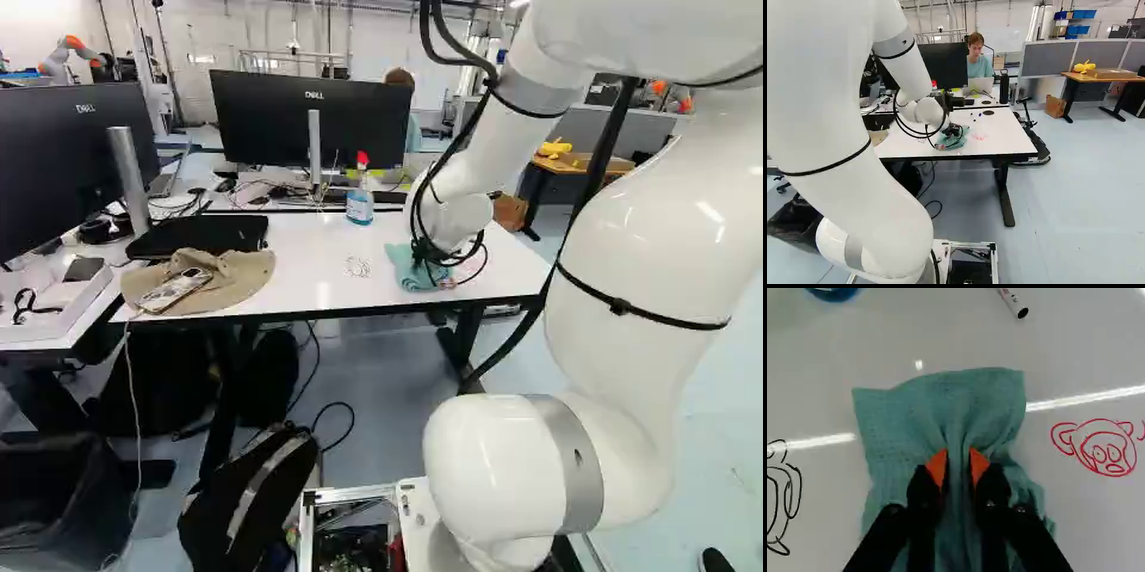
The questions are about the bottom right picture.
**Question:** Can you measure the red face drawing located at [1107, 452] to the black-capped marker located at [1007, 290]? Answer in m. Round it. Reply in plain English.
**Answer:** Roughly 0.26 metres.

**Question:** Camera-to-black-capped marker located at [1007, 290] range? Answer in m. Round it. Reply in plain English.
**Answer:** It's about 0.28 metres away.

**Question:** Can you tell me which is farther away, the red face drawing located at [1107, 452] or the point at [920, 302]? Reply in plain English.
**Answer:** The more distant is the point at [920, 302].

**Question:** Please tell me the depth of the white tabletop located at [1138, 543] as seen from the camera. Answer in m. Round it. Reply in plain English.
**Answer:** The camera is 0.18 metres from the white tabletop located at [1138, 543].

**Question:** In terms of distance to the camera, which is greater: the point at [849, 296] or the towel located at [933, 402]? Reply in plain English.
**Answer:** Farther: the point at [849, 296]

**Question:** What's the range from the camera to the point at [1005, 443]? Answer in m. Round it. Reply in plain English.
**Answer:** 0.19 metres or so.

